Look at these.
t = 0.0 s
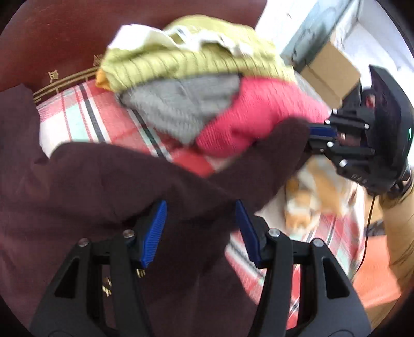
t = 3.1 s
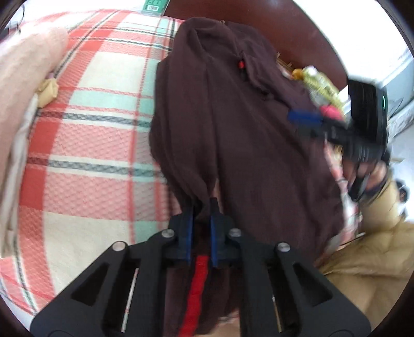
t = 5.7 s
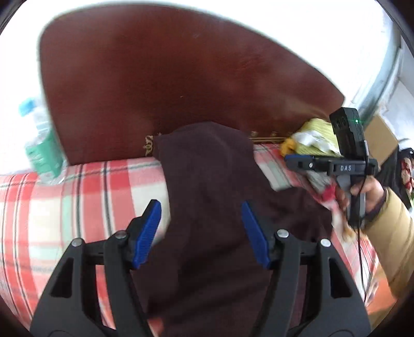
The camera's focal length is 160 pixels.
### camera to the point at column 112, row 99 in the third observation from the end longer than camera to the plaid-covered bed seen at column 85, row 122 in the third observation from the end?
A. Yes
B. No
A

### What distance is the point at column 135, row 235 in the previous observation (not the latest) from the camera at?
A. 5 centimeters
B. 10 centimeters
B

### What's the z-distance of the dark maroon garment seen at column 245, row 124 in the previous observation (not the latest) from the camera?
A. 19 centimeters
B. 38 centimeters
A

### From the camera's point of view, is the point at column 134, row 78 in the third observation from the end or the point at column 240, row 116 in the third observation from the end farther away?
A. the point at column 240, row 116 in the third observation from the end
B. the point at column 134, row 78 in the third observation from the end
A

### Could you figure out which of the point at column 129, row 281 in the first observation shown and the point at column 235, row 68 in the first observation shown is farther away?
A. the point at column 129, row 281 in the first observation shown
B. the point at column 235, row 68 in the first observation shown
B

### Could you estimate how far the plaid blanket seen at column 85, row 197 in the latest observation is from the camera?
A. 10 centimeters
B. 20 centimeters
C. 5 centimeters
B

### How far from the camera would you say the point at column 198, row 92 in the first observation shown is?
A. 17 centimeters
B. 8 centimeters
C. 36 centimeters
A

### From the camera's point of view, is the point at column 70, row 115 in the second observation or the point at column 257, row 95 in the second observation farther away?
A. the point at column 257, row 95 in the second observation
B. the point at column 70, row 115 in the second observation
A

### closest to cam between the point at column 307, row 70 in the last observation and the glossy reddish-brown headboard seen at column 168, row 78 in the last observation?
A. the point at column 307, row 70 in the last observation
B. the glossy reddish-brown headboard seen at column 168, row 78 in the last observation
B

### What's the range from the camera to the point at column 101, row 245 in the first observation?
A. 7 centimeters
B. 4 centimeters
A

